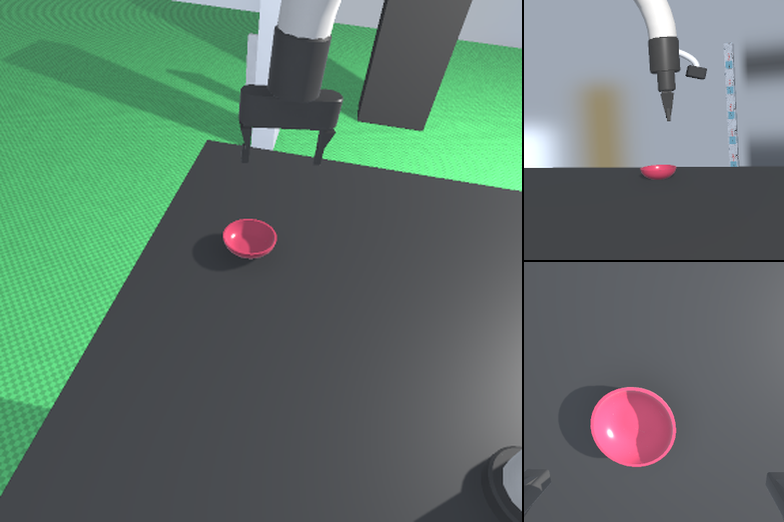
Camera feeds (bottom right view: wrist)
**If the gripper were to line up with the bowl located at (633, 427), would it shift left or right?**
left

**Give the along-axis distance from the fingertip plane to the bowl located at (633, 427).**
5.5 in

